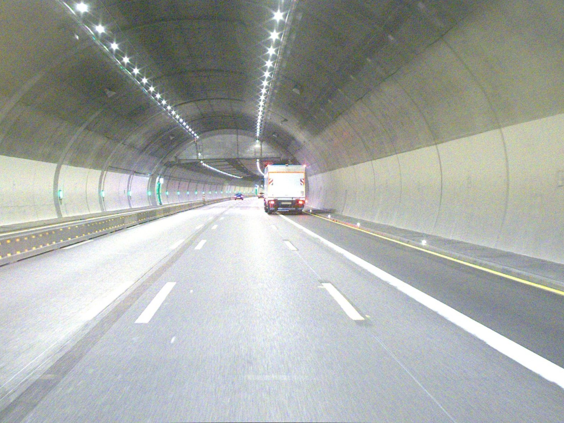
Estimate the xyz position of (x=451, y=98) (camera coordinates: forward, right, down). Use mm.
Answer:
(35472, 4953, -3275)

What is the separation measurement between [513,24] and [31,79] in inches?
955

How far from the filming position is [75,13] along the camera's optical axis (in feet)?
127

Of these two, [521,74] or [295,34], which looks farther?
[295,34]

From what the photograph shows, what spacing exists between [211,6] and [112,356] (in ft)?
109

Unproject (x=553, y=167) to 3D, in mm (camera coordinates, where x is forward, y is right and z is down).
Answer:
(26461, 5918, -941)

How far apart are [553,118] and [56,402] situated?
18.7m

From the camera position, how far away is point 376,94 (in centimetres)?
4739

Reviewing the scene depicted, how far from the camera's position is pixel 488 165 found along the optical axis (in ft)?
110

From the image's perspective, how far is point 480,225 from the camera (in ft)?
111

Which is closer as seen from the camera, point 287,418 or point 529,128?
point 287,418

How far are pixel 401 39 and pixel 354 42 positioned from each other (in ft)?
20.5

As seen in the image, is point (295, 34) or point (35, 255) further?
point (295, 34)

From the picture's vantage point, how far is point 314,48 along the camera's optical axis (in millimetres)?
47223

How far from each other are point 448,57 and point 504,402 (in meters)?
23.5

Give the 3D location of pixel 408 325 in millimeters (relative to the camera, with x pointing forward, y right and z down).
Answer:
(14192, 1480, 1324)

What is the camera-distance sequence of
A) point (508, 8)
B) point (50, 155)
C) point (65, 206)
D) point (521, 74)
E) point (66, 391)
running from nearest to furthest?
point (66, 391), point (508, 8), point (521, 74), point (50, 155), point (65, 206)

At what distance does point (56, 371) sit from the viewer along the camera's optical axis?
10389 mm

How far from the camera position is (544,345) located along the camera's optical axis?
40.8 feet

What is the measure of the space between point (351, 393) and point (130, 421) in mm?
2012

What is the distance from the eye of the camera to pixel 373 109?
168ft

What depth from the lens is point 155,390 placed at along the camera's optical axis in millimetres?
9407

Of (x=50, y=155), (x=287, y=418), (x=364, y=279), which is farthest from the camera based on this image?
(x=50, y=155)
